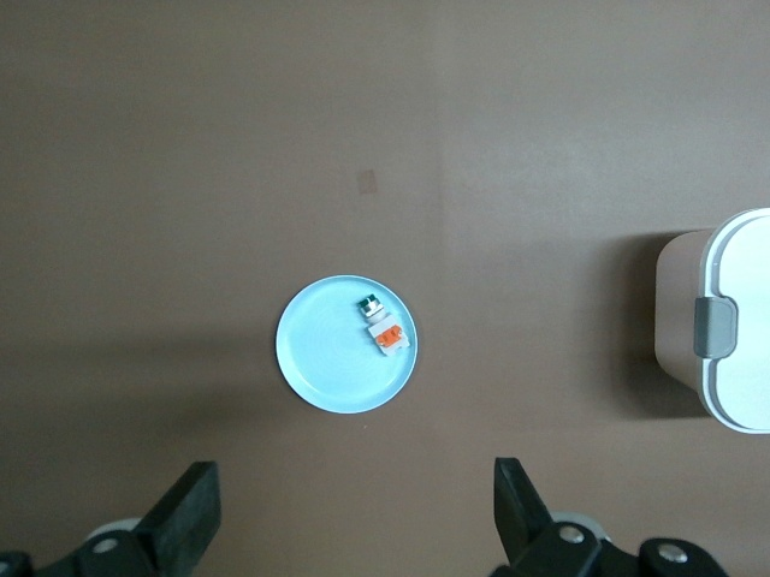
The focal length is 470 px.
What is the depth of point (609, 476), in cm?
65.1
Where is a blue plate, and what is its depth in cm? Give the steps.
Location: (332, 361)
Endpoints: (277, 344), (416, 344)
Span in pixels = 416 - 277 = 139 px
True span ≈ 18.4 cm
Depth = focal length × true span / span in pixels = 470 × 18.4 / 139 = 62.2 cm
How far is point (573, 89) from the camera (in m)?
0.598
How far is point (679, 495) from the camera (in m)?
0.656
